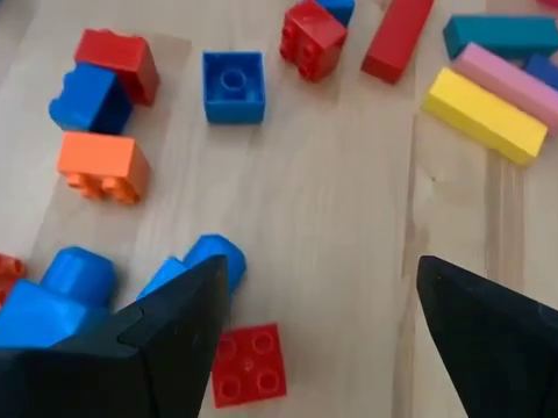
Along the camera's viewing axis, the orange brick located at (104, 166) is 16.8cm out.
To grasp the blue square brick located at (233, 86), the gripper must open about 3.2cm.
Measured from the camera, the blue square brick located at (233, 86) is 20.8cm away.
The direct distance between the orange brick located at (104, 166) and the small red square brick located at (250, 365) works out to 10.9cm.
